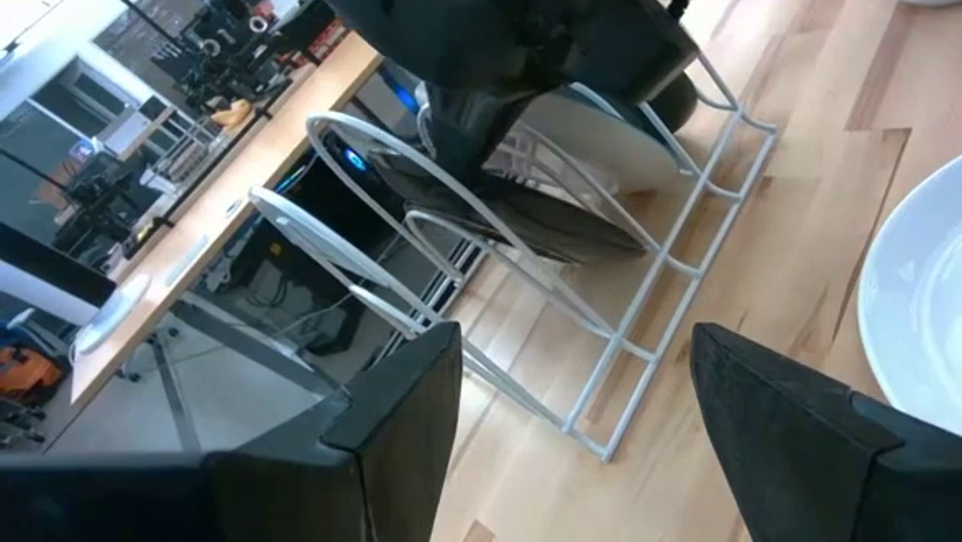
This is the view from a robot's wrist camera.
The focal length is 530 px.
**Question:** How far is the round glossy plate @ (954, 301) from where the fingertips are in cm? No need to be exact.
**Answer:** From the fingertips, the distance to the round glossy plate @ (954, 301) comes to 27 centimetres.

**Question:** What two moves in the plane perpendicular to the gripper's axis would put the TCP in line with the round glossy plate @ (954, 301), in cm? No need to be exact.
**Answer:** To line the gripper up with the round glossy plate @ (954, 301) in its own frame, it should move 21 centimetres to the right and 6 centimetres down.

